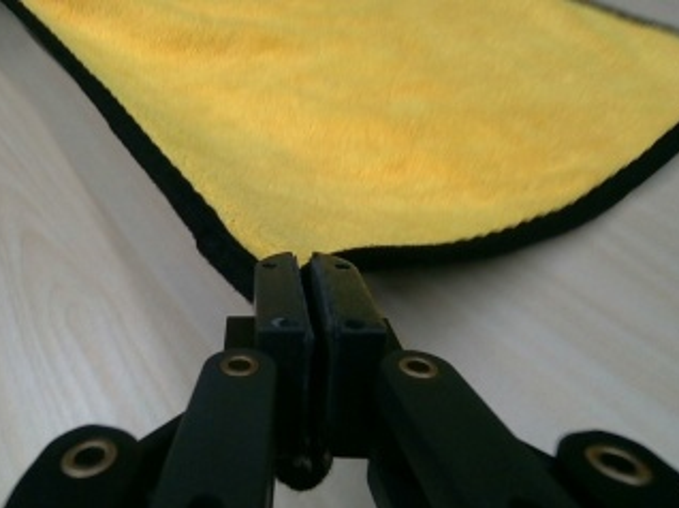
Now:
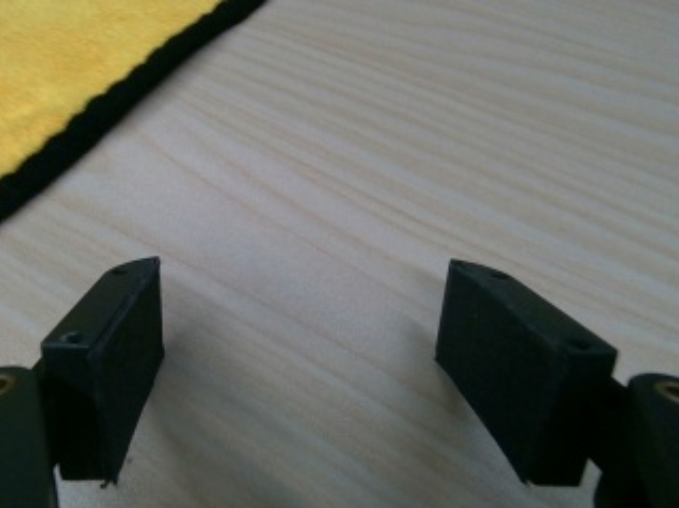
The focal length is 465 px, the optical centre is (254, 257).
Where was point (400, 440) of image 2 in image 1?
out of view
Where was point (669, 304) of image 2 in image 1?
out of view
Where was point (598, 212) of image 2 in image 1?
out of view
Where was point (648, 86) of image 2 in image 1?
out of view
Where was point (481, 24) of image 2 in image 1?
out of view
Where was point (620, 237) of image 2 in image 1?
out of view
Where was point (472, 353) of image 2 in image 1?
on the gripper
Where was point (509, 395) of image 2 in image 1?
on the gripper
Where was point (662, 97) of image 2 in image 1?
out of view
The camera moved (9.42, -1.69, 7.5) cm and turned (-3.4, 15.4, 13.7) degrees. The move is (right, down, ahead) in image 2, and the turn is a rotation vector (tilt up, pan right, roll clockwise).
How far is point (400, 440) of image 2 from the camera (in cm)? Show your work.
Match in image 1: out of view, so can't triangulate
Depth ≈ 9.7 cm
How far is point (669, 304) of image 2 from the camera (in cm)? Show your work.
Match in image 1: out of view, so can't triangulate
Depth ≈ 11.3 cm
